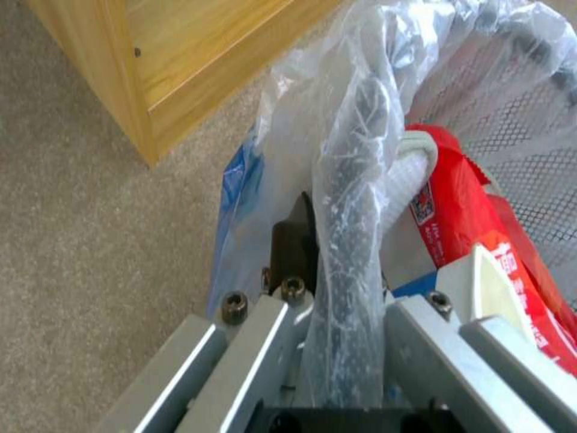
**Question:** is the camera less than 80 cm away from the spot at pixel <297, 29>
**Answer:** Yep

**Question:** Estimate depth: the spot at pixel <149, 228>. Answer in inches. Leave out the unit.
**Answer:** 17

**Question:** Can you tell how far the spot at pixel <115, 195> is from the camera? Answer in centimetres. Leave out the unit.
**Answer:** 44

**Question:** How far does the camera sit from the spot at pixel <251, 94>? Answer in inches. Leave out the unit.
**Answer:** 21

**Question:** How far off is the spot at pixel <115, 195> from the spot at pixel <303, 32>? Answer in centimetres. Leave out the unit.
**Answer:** 43

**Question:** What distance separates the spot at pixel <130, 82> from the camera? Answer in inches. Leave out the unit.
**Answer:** 14

